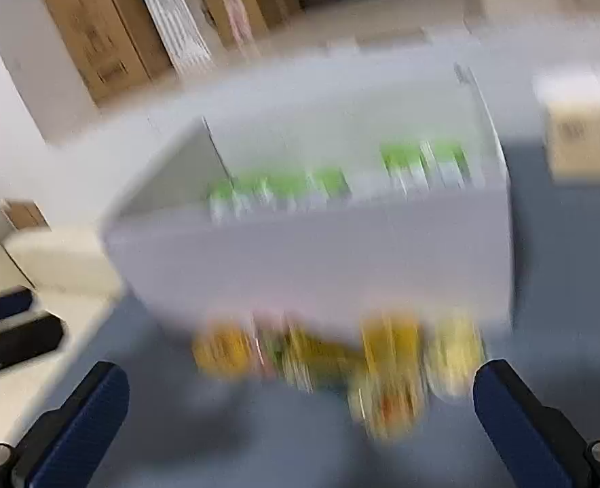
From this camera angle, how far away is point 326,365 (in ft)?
0.783

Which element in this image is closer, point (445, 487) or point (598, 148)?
point (445, 487)

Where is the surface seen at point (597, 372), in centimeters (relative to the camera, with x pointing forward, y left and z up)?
(19.9, -18.2, -7.8)

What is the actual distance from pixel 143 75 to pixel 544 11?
2.629 ft

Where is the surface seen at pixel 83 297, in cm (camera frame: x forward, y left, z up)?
(100.3, 57.8, -14.2)

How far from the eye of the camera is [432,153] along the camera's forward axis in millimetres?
394

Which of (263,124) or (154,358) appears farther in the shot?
(263,124)

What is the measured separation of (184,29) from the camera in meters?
0.820

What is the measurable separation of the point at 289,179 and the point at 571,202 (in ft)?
0.970

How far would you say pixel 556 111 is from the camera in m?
0.303

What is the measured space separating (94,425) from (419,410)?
0.195 metres

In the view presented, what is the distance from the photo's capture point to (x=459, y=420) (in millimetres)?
215

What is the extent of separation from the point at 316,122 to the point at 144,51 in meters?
0.632

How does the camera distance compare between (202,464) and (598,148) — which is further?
(598,148)

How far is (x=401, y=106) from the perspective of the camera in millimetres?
374

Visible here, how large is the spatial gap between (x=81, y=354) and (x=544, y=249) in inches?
17.46

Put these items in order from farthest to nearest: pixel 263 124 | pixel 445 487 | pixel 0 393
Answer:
pixel 0 393 > pixel 263 124 > pixel 445 487

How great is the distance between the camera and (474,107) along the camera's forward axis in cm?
35.0

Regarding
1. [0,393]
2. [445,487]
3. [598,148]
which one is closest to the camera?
[445,487]

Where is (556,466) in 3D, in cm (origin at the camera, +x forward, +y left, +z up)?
(6.2, -5.0, -4.3)

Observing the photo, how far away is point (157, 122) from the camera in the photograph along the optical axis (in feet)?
2.220

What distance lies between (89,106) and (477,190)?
1041mm

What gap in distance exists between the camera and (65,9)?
773 millimetres
